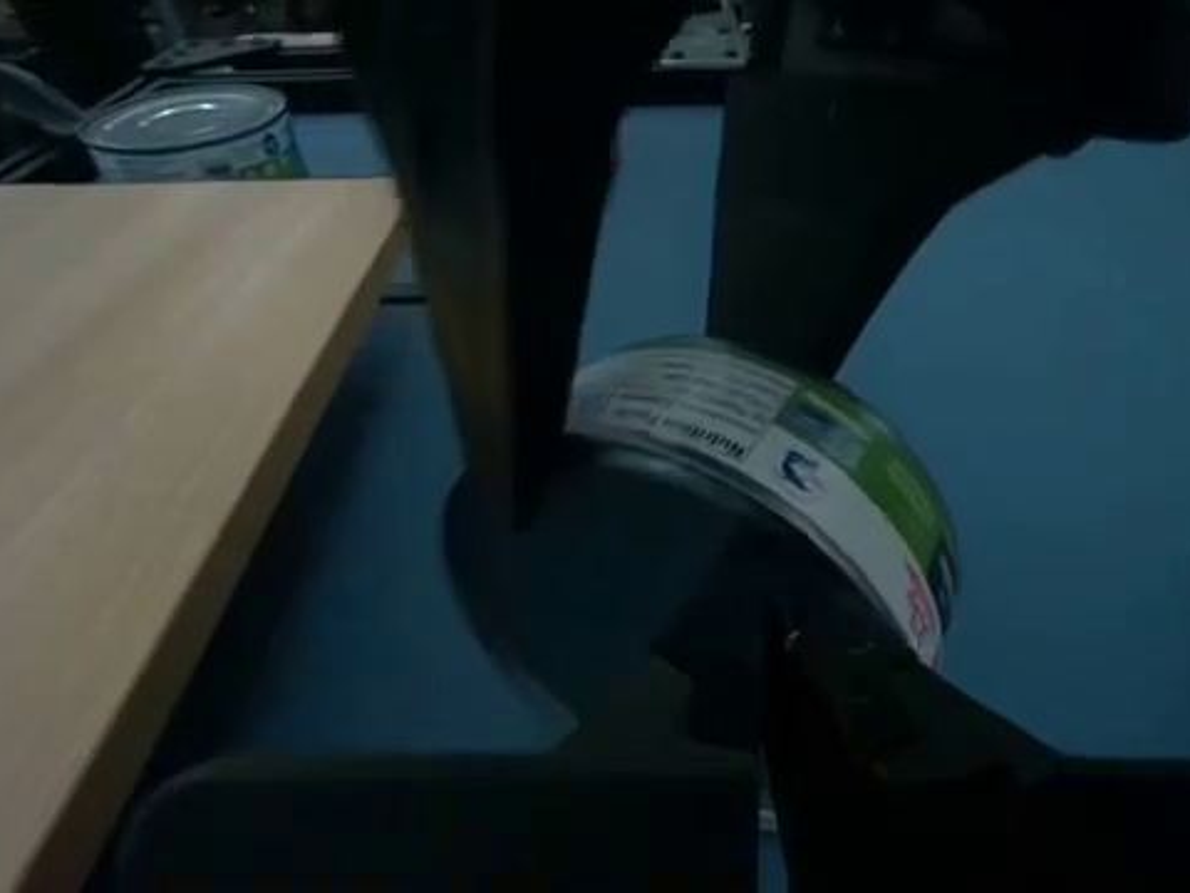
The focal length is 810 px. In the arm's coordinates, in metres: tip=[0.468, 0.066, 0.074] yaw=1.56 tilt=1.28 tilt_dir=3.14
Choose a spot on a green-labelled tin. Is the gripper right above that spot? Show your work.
Green-labelled tin: at (764, 472)
Going straight down, the gripper lands at: (769, 593)
Offset right in the picture ~ -0.001 m
Offset up in the picture ~ 0.005 m
Picture right, in the arm's axes = (cos(yaw), sin(yaw)) = (cos(1.56), sin(1.56)) = (0.011, 1.000)
Picture up, in the arm's axes = (-sin(yaw), cos(yaw)) = (-1.000, 0.011)
Move = offset right * picture right + offset up * picture up = -0.001 * (0.011, 1.000) + 0.005 * (-1.000, 0.011) = (-0.005, -0.001) m
Goal = tip + move = (0.468, 0.066) + (-0.005, -0.001) = (0.463, 0.065) m
Length of the move = sqrt((-0.005)**2 + (-0.001)**2) = 0.005 m
Lined up (within 0.02 m)? 0.005 < 0.02, so yes
